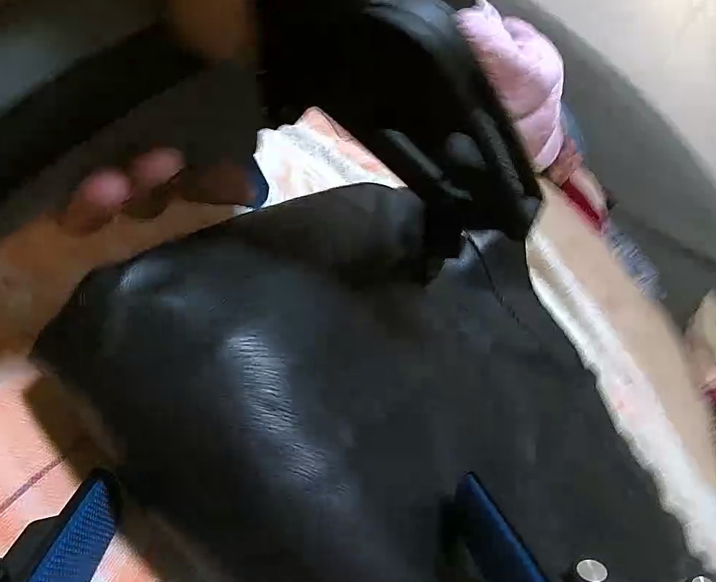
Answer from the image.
Compute the depth of the pink quilt at (x=521, y=69) in camera coordinates. In centimeters, please.
81 centimetres
What depth does the camera see the spot at pixel (x=384, y=256) at? In centimeters, please.
17 centimetres
Could you estimate how far the spot at pixel (x=380, y=508) is from the camera? In centimeters, please.
10 centimetres
In terms of depth, which comes first from the camera: the spot at pixel (x=613, y=132) or the spot at pixel (x=422, y=429)?
The spot at pixel (x=422, y=429)
